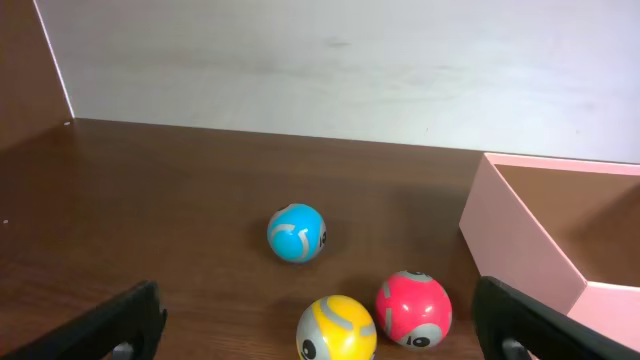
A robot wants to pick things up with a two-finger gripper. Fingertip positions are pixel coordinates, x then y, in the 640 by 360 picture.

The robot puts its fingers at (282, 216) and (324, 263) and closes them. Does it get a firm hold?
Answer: Yes

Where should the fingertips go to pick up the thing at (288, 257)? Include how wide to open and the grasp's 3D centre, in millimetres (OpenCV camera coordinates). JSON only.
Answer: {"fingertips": [[256, 234], [338, 240]], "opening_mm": 86, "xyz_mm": [-24, 59, 339]}

